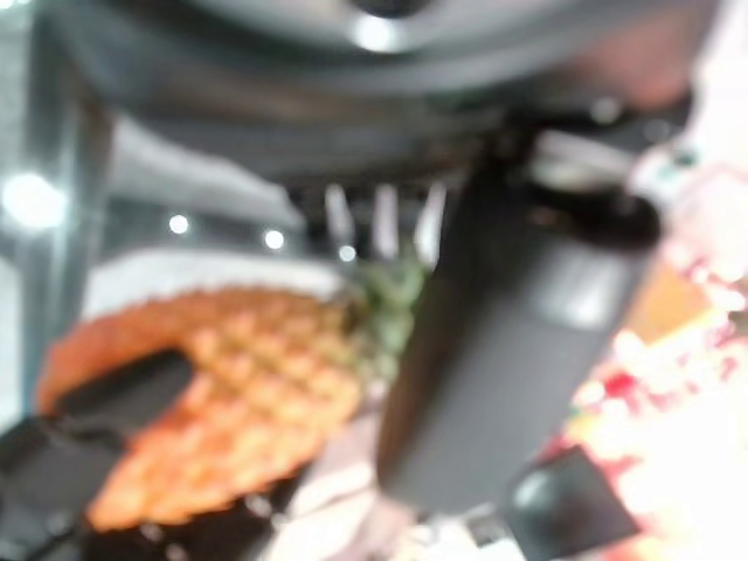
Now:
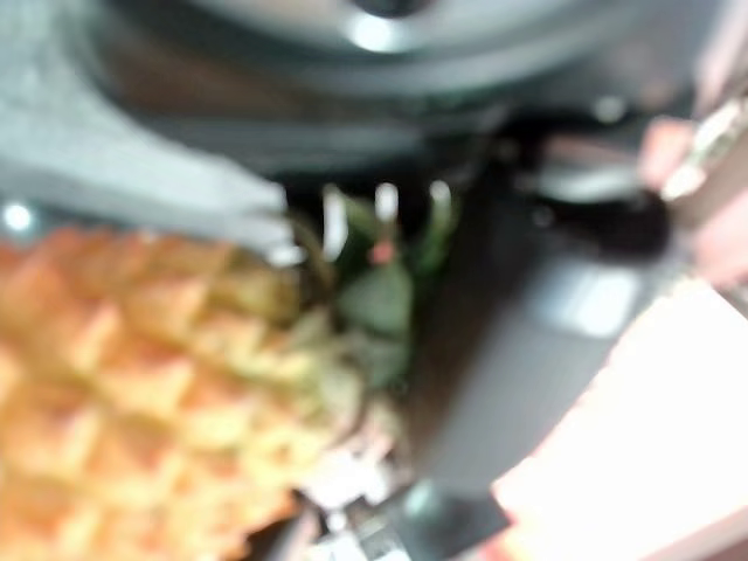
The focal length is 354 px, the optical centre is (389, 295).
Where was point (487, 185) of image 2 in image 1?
on the gripper
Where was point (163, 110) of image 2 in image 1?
on the gripper
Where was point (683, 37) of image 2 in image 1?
on the gripper
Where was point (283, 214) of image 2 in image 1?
on the gripper
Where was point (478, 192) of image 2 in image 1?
on the gripper
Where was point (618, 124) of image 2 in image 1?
on the gripper
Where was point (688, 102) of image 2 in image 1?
on the gripper
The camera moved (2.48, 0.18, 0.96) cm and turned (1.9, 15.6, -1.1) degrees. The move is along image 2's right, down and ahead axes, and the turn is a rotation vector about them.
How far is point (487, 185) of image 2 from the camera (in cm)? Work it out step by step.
Same point in image 1: it moves with the camera, so can't triangulate
Depth: about 4.5 cm
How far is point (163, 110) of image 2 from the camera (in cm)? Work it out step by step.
Same point in image 1: it moves with the camera, so can't triangulate
Depth: about 4.3 cm
